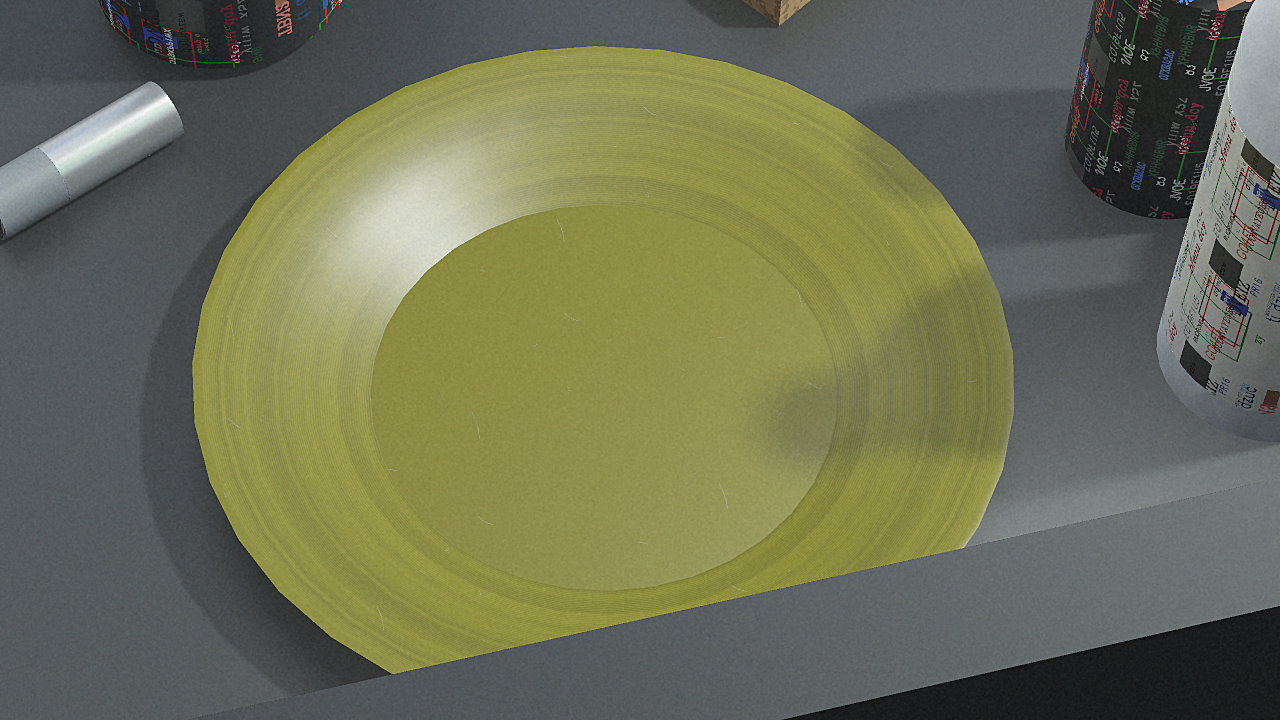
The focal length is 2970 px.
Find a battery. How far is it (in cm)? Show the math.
Location: (85, 156)
Endpoints: (63, 131), (95, 186)
Span in the image = sqrt((95 - 63)**2 + (186 - 131)**2) = 64 px
Real span ~ 2.1 cm
Depth = focal length * real span / span in the image = 2970 * 2.1 / 64 = 97.5 cm
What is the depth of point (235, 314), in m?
0.93
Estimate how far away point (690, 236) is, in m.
0.97
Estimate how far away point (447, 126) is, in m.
0.98
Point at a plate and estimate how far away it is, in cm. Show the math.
Location: (593, 355)
Endpoints: (195, 421), (977, 248)
Span in the image = sqrt((977 - 195)**2 + (421 - 248)**2) = 801 px
Real span ~ 25.3 cm
Depth = focal length * real span / span in the image = 2970 * 25.3 / 801 = 93.8 cm
